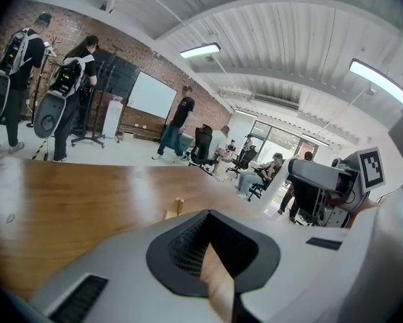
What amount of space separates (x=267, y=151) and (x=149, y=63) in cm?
514.4

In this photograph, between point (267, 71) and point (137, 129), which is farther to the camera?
point (137, 129)

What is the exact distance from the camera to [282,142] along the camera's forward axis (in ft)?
12.715

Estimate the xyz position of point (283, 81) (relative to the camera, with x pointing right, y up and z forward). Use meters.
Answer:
(1.693, 1.647, 1.578)

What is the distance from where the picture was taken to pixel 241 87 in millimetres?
2998

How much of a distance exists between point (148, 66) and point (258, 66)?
2.622 metres

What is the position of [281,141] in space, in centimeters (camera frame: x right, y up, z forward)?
(337.6, 80.9, 390.5)

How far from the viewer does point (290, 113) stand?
2.416 meters

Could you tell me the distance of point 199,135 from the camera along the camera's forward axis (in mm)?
1988

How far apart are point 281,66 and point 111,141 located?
12.480 ft

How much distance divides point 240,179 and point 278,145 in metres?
3.223

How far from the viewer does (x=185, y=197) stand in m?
0.418

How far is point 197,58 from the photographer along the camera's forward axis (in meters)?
2.348

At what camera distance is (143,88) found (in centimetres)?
205.0

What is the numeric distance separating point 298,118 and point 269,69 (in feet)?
6.750

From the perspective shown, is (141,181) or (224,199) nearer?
(141,181)

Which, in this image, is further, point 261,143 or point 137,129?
point 261,143

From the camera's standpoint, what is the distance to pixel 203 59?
2.351 meters

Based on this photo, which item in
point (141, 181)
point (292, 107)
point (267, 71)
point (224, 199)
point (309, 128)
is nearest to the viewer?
point (141, 181)

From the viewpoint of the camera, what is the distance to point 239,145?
4.820 metres

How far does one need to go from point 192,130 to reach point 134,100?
2.371m

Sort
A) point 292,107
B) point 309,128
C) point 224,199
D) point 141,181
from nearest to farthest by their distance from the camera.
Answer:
point 141,181 < point 224,199 < point 292,107 < point 309,128

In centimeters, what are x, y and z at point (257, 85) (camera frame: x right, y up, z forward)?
(159.5, 219.1, 249.8)
